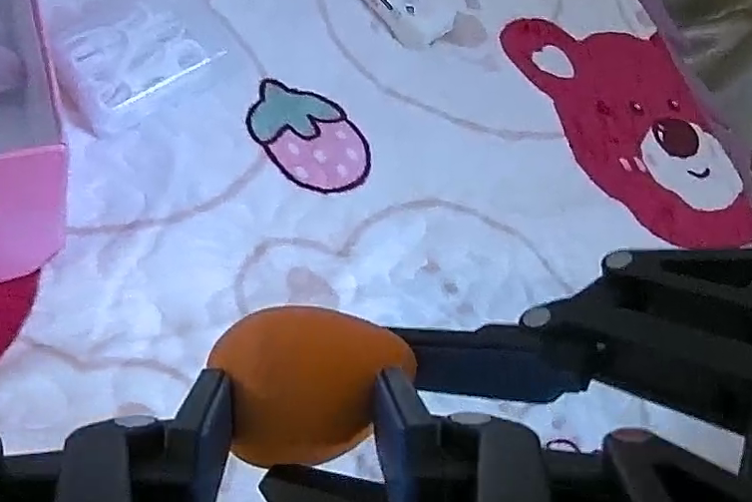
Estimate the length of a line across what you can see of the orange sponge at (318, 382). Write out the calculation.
Physical size ≈ 3.1 cm
Edges: (296, 306), (339, 455)
Apparent size = √((339 − 296)² + (455 − 306)²) = 155 px
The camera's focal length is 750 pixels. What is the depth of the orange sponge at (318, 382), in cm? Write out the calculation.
Depth = focal length × physical size ÷ apparent size = 750 × 3.1 ÷ 155 = 15.0 cm
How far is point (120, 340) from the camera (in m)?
0.341
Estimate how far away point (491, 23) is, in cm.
53.2
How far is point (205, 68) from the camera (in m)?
0.414
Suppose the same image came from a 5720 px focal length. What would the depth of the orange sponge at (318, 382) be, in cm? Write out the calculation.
Depth = focal length × physical size ÷ apparent size = 5720 × 3.1 ÷ 155 = 114.4 cm
